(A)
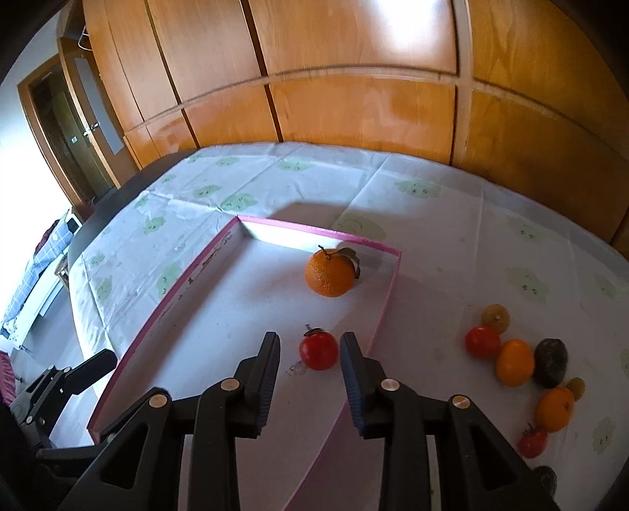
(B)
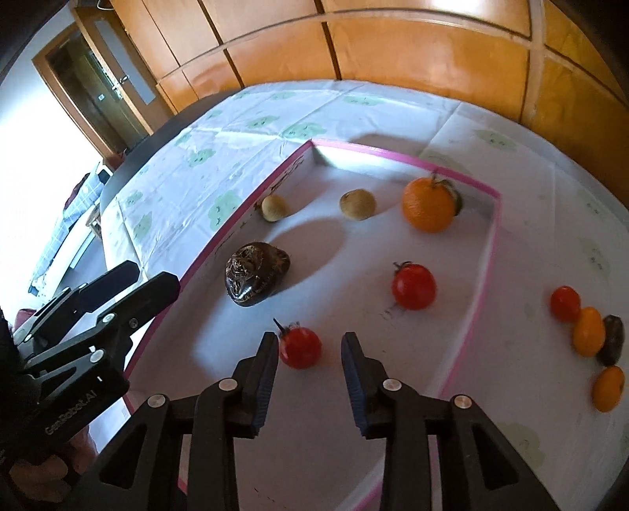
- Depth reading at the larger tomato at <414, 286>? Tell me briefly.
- Depth: 0.132 m.
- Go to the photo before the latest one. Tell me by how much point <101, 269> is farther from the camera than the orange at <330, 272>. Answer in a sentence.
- It's 0.144 m deeper.
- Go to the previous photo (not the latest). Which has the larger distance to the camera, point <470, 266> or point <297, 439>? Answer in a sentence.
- Point <470, 266> is the more distant one.
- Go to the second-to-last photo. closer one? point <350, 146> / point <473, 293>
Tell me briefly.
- Going with point <473, 293>.
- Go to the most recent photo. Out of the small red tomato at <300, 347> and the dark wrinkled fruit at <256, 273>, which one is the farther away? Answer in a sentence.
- I think the dark wrinkled fruit.
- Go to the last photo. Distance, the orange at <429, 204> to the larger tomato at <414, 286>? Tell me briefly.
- Roughly 0.061 m.
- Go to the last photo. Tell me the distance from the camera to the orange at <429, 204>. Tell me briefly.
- 0.148 m from the camera.
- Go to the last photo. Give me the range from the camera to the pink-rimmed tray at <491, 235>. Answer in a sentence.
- That's 0.134 m.
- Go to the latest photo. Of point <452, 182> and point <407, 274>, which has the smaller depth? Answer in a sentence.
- It looks like point <407, 274> is nearer.
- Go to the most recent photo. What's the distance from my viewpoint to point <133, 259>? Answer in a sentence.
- It's about 0.264 m away.
